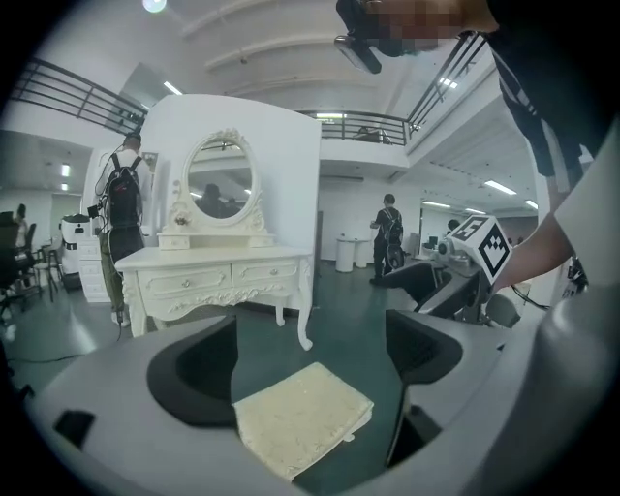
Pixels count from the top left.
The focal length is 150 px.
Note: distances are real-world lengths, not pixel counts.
Kindly provide the distance between point (419,229) and point (350,303). -> 3.89 m
Point (284,127) or point (437,171): which one is nearer the camera? -> point (284,127)
For this image, determine the depth of point (279,231). -> 1.33 m
How far does point (279,231) sit from point (437,171)? -> 3.80 m
What's the camera's distance to point (350,303)? -> 1.86 m
Checking: how far is point (419,229) from my camera right now? -> 4.06 m
